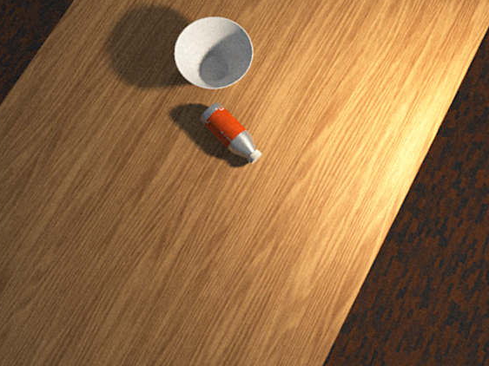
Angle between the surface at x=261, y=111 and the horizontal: 0 deg
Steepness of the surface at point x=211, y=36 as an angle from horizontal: 58 deg
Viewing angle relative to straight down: 13 deg
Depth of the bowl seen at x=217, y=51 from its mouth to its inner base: 3.2 inches
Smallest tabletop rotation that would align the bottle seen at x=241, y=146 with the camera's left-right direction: 46 deg
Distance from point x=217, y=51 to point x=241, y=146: 9.4 inches
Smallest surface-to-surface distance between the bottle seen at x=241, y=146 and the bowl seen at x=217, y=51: 1.3 inches
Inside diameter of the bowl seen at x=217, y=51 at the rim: 6.3 inches
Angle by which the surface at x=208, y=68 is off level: 0 deg
